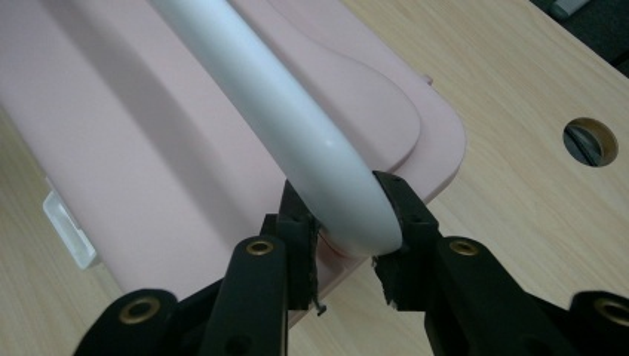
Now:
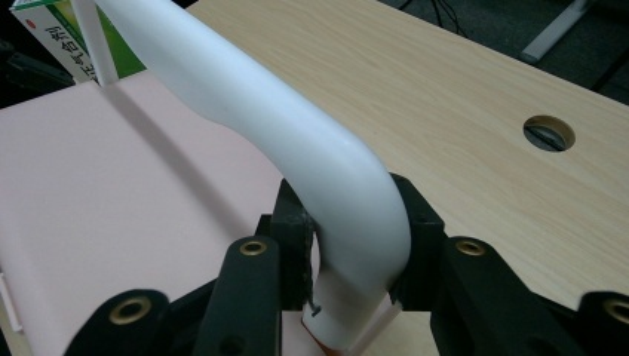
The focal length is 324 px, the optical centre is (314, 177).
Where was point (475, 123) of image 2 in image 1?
[511, 116]
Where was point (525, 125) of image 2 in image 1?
[566, 126]
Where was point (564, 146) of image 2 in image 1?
[599, 157]
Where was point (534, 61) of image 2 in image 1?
[565, 17]
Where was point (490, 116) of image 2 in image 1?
[530, 109]
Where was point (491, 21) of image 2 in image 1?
out of view
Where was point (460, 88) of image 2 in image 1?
[504, 65]
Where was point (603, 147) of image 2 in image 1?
out of view
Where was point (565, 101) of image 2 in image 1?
[619, 105]
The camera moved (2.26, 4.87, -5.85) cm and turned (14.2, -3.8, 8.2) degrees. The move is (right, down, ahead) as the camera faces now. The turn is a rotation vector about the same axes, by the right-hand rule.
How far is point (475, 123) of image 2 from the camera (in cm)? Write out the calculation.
Match in image 1: (511, 116)
Lens distortion: small
With the camera's turn undone = (511, 116) rotated by (-14.2, 3.8, -8.2) degrees = (531, 167)
Shift in x = 531 - 475 = 56 px
Pixels from centre = 531 - 314 = 217 px
Depth = (focal length * move right - pixels from centre * move ahead) / shift = (324 * 2.26 - 217 * (-5.85)) / 56 = (732.24 - (-1269.45)) / 56 = 2001.69 / 56 = 35.7 cm
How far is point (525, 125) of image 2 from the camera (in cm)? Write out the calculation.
Match in image 1: (566, 126)
Lens distortion: small
With the camera's turn undone = (566, 126) rotated by (-14.2, 3.8, -8.2) degrees = (591, 168)
Shift in x = 591 - 525 = 66 px
Pixels from centre = 591 - 314 = 277 px
Depth = (focal length * move right - pixels from centre * move ahead) / shift = (324 * 2.26 - 277 * (-5.85)) / 66 = (732.24 - (-1620.45)) / 66 = 2352.69 / 66 = 35.6 cm
